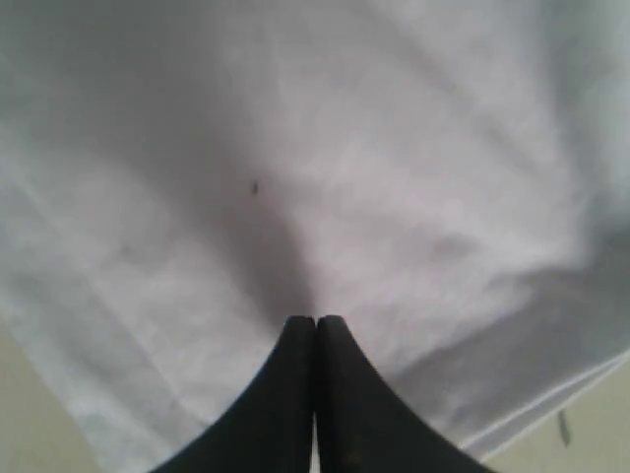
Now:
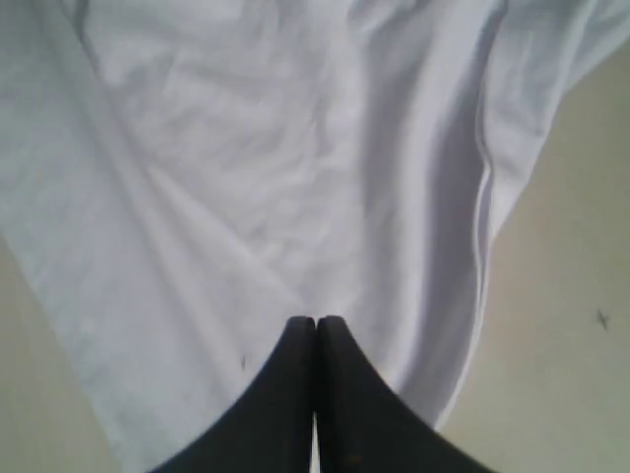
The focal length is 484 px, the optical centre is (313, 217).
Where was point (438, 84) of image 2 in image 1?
out of view
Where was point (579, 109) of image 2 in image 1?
out of view
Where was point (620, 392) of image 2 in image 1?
out of view
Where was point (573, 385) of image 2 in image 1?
out of view
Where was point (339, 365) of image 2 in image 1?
on the gripper
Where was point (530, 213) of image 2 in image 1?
out of view
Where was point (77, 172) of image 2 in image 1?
out of view
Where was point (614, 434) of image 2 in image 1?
out of view
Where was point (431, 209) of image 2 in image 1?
out of view
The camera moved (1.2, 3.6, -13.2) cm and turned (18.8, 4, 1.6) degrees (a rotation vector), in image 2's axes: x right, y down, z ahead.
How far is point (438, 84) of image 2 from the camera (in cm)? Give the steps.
In image 1: out of view, so can't triangulate
Estimated depth ≈ 28.1 cm
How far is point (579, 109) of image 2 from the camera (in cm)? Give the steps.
In image 1: out of view, so can't triangulate
Estimated depth ≈ 28.0 cm
